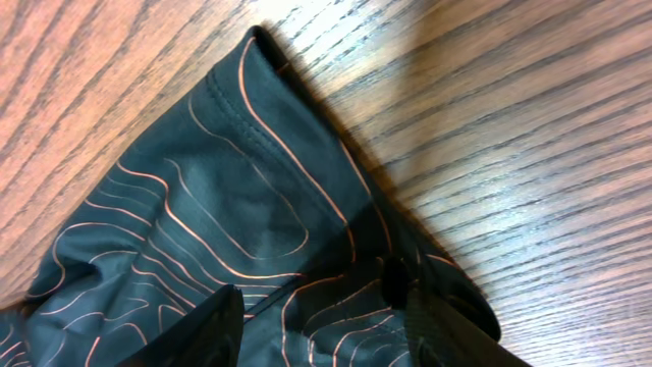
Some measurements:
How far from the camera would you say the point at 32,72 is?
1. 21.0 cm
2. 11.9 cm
2. 11.9 cm

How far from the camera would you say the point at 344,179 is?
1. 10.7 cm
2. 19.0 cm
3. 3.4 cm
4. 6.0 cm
1. 10.7 cm

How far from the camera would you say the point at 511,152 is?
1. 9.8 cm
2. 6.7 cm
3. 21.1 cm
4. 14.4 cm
1. 9.8 cm

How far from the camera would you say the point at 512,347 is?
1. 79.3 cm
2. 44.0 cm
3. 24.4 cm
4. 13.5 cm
4. 13.5 cm

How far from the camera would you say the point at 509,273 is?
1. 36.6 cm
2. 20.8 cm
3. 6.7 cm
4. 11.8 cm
4. 11.8 cm

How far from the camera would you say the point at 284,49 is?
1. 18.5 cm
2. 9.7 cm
2. 9.7 cm

